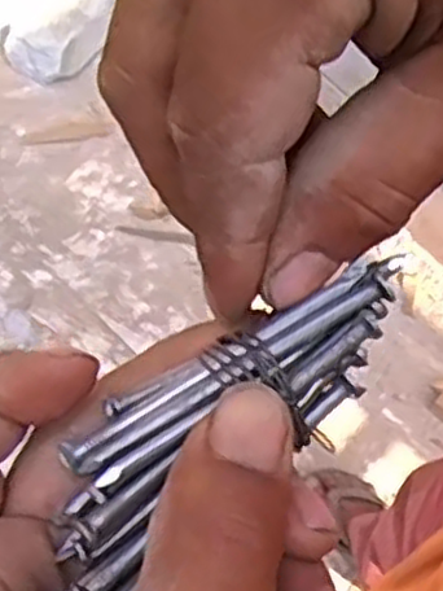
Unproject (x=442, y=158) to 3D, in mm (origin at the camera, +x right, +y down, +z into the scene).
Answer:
(38, -23, 154)

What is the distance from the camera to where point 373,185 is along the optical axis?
156mm

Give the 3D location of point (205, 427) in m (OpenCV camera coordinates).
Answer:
(-0.003, 0.024, 0.158)

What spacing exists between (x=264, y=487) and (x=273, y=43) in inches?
2.83

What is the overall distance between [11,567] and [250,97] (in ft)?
0.30

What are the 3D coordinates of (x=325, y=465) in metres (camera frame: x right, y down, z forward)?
(0.160, 0.262, 1.343)

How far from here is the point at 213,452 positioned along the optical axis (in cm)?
15.3

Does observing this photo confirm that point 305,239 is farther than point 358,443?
No

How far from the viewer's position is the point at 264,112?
0.14 m

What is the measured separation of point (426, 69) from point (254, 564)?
8.6 centimetres

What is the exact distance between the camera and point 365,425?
1385 mm

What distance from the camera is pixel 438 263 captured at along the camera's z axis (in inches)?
59.59

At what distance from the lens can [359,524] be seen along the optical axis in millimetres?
1227

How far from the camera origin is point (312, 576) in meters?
0.17

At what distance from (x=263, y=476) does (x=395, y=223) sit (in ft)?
0.17

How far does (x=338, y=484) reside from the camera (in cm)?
129.6

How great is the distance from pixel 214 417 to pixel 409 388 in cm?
130.0

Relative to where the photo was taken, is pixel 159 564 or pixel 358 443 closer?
pixel 159 564

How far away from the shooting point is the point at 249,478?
0.15 m

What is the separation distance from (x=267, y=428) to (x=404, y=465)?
1.24 meters
